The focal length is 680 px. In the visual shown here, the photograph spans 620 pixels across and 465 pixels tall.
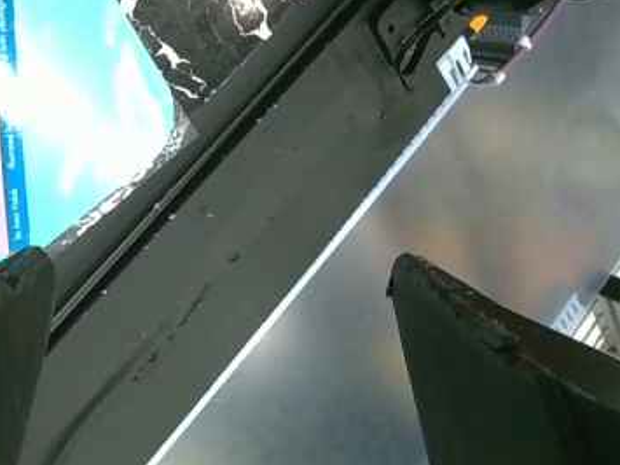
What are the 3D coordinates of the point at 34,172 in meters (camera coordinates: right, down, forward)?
(-0.149, -0.032, 0.353)

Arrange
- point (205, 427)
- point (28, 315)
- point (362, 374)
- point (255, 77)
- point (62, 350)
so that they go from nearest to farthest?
point (28, 315) → point (62, 350) → point (255, 77) → point (205, 427) → point (362, 374)

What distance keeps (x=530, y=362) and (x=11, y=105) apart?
314mm

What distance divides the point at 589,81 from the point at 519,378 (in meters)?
0.659

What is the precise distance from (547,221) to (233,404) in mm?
378

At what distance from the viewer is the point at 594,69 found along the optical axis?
676mm

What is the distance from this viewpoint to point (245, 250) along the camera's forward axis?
1.534ft

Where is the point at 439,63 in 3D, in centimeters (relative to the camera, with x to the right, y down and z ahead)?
(10.0, -13.1, 53.2)

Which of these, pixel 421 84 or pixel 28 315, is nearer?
pixel 28 315

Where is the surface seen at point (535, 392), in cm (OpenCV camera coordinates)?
(2.6, 1.8, 8.4)

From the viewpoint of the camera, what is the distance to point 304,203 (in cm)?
48.8

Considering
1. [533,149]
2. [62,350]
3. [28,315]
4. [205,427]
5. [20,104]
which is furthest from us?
[533,149]

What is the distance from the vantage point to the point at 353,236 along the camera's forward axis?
533 mm

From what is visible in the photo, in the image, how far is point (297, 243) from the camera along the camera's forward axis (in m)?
0.495

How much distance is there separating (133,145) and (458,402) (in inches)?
12.37

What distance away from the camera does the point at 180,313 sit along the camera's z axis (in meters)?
0.449

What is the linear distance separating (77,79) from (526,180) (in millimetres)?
450

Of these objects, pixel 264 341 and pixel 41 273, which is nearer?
pixel 41 273

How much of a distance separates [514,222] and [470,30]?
20.5 cm

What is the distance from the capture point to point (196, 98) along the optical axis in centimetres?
40.8

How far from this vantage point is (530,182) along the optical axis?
0.665 meters

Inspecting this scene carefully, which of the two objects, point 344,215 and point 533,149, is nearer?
point 344,215

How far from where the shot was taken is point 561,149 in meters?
0.683
